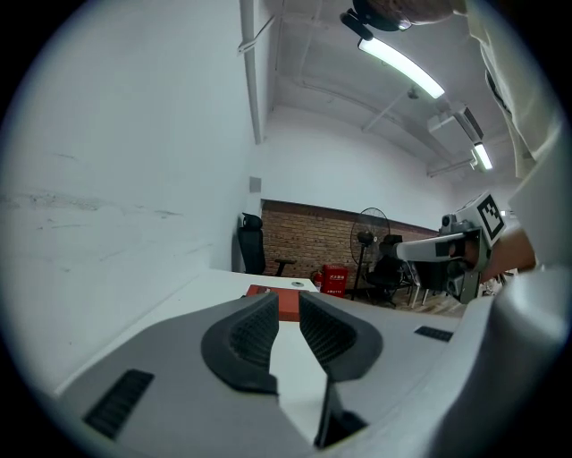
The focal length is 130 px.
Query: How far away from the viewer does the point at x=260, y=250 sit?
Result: Estimated at 146 centimeters.
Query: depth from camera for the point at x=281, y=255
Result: That's 195 centimeters.
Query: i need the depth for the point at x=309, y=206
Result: The point at x=309, y=206 sits about 192 centimeters away.
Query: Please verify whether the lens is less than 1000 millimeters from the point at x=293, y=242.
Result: nope
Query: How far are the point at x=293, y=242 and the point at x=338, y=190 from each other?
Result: Around 102 centimeters.
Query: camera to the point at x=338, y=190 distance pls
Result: I'd say 188 centimeters.
